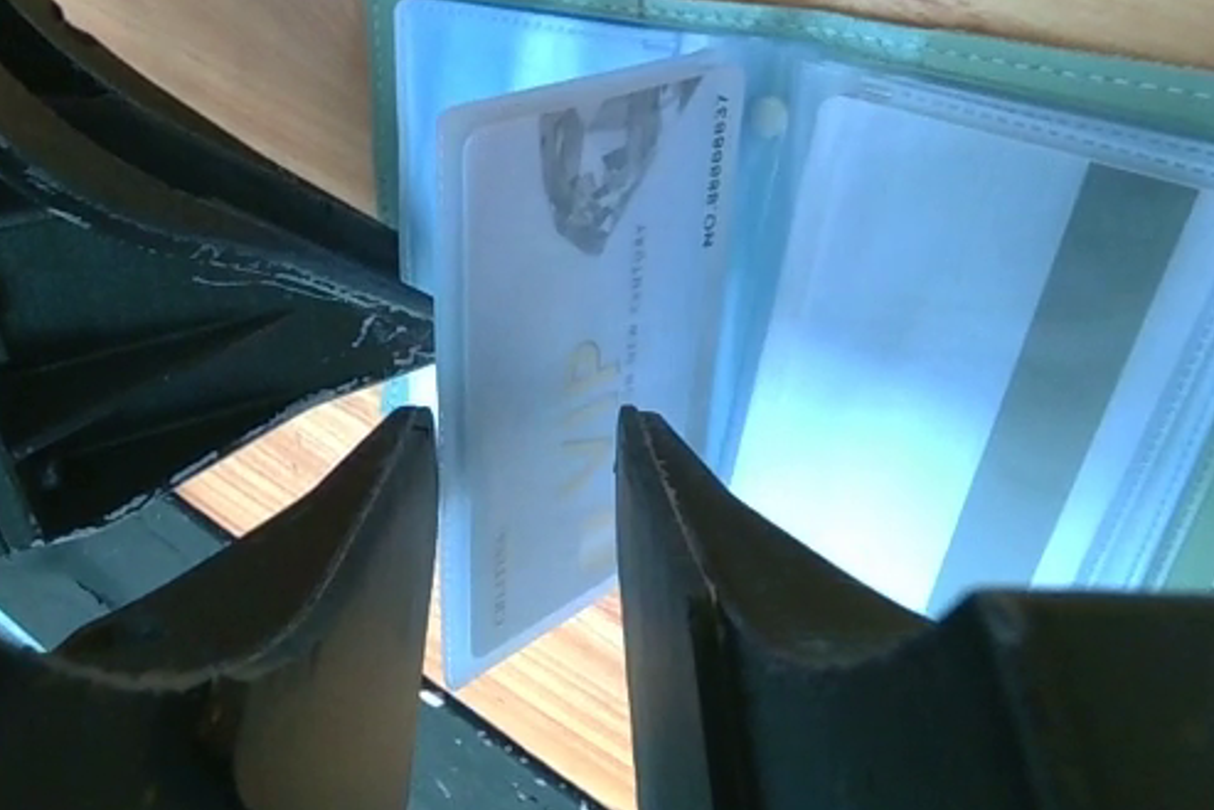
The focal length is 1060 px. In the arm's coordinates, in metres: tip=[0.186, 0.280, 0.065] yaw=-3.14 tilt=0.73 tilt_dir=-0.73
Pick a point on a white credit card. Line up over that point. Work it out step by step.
White credit card: pixel (589, 163)
Where the gripper would land: (481, 434)
Error right in the picture ~ 0.007 m
Error up in the picture ~ 0.036 m
Picture right, in the arm's axes = (cos(yaw), sin(yaw)) = (cos(-3.14), sin(-3.14)) = (-1.000, -0.002)
Picture up, in the arm's axes = (-sin(yaw), cos(yaw)) = (0.002, -1.000)
Move = error right * picture right + error up * picture up = 0.007 * (-1.000, -0.002) + 0.036 * (0.002, -1.000) = (-0.007, -0.036) m
New position = tip + move = (0.186, 0.280) + (-0.007, -0.036) = (0.179, 0.244) m
Length of the move = sqrt((-0.007)**2 + (-0.036)**2) = 0.037 m
Lined up already (within 0.02 m)? 0.037 >= 0.02, so no
